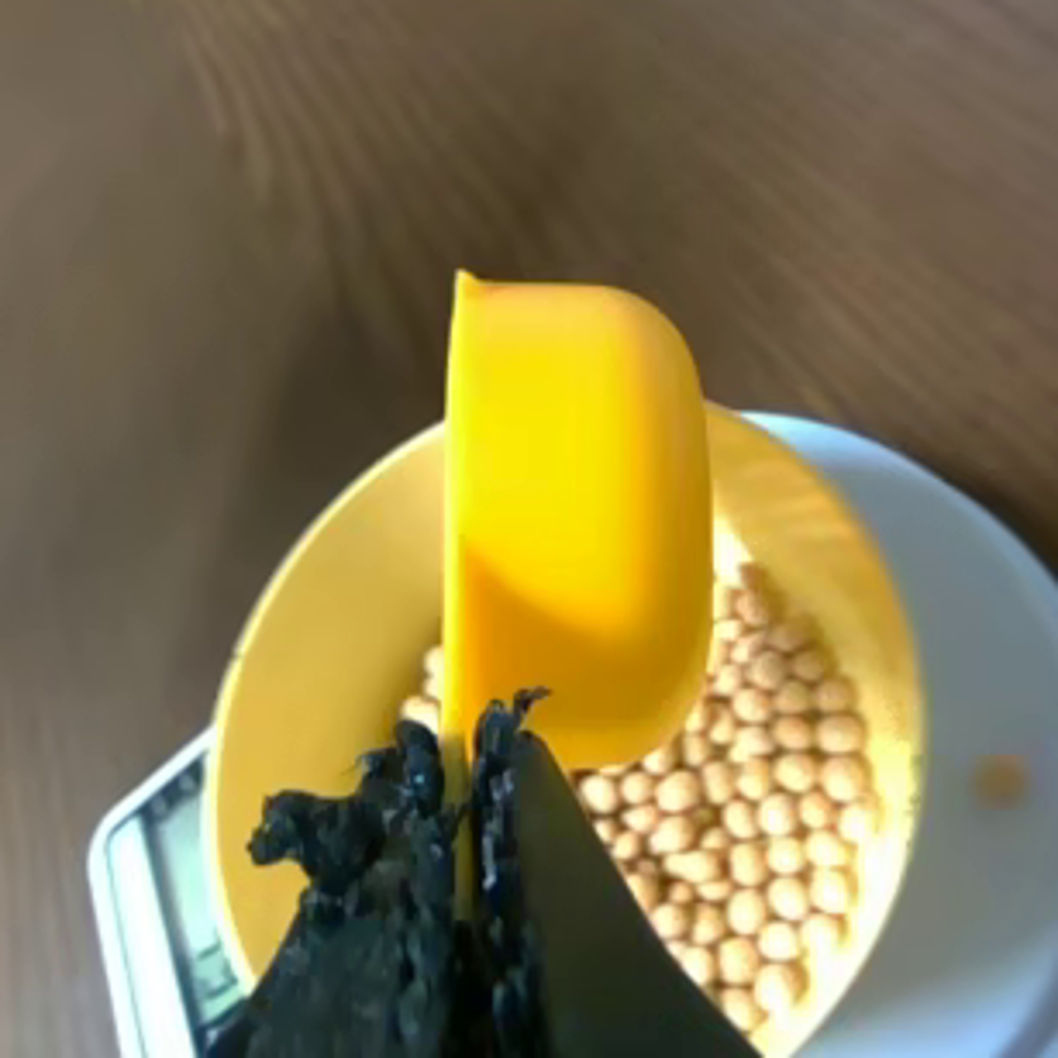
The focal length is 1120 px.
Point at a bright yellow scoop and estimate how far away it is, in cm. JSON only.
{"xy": [580, 501], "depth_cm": 12.8}
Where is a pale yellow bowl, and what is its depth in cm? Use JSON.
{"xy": [342, 628], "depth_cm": 21.7}
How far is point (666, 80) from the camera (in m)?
0.358
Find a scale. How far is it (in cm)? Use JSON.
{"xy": [983, 983], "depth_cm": 16.5}
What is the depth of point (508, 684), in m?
0.125
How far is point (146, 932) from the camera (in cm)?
26.8
